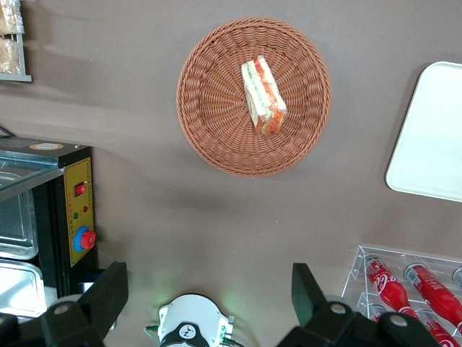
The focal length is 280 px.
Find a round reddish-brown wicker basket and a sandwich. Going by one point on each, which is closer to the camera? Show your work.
Round reddish-brown wicker basket: at (209, 94), depth ≈ 57.5 cm
Sandwich: at (263, 97), depth ≈ 47.2 cm
Comparison: 47.2 < 57.5
Closer: sandwich
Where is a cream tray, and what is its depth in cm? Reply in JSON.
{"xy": [432, 137], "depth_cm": 57.6}
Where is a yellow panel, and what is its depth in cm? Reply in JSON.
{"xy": [76, 217], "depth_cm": 60.4}
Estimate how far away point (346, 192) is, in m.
0.629
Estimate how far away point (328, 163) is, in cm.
61.2
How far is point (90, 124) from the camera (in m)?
0.627
